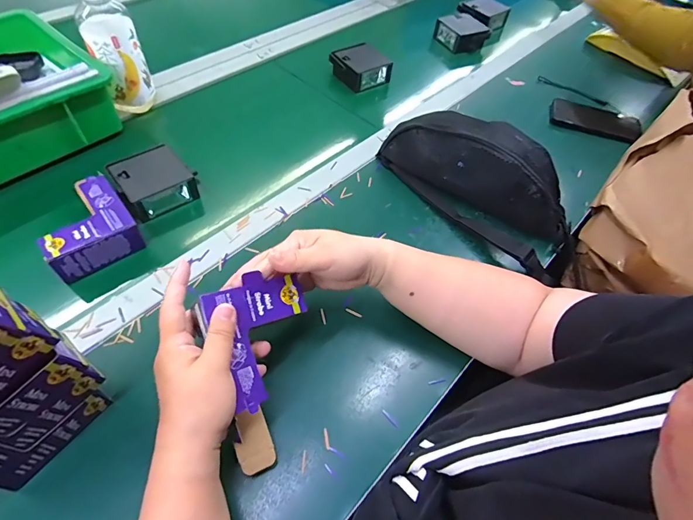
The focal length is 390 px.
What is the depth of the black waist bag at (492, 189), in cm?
54.3
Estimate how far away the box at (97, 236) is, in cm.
47.8
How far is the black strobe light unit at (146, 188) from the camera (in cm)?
54.2
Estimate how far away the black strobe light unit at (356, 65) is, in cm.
74.7
